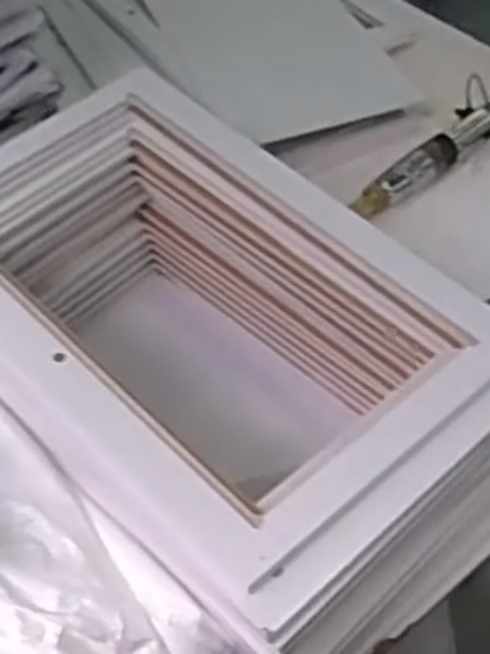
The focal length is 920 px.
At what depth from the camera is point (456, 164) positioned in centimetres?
92.2

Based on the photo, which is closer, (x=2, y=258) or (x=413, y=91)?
(x=2, y=258)

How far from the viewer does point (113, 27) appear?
107.5 centimetres

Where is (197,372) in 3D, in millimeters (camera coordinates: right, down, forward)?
(-44, 43, 861)

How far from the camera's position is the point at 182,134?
0.79 m

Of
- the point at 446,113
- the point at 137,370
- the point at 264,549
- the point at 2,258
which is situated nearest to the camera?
the point at 264,549

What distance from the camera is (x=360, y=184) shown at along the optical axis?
0.90 m

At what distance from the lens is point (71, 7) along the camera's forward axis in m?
1.11

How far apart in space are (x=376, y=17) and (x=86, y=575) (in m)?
0.74

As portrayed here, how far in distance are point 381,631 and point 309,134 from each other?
52.8 cm

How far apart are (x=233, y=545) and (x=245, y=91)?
59.5 cm

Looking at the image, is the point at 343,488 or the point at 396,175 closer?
the point at 343,488

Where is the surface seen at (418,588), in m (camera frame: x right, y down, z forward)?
(0.124, 0.186, 0.637)

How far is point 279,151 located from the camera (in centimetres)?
95.2

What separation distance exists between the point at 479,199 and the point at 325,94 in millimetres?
207

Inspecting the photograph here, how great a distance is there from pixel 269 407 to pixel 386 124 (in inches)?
13.01

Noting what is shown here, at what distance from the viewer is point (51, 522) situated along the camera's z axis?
60.6cm

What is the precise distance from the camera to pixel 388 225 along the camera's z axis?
879 millimetres

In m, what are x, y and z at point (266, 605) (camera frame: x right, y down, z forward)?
(0.012, 0.159, 0.514)

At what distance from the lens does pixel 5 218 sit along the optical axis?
74.8 centimetres

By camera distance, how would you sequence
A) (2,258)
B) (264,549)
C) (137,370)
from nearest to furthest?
1. (264,549)
2. (2,258)
3. (137,370)

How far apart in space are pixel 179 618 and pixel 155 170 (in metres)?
0.39

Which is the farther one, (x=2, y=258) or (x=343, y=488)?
(x=2, y=258)
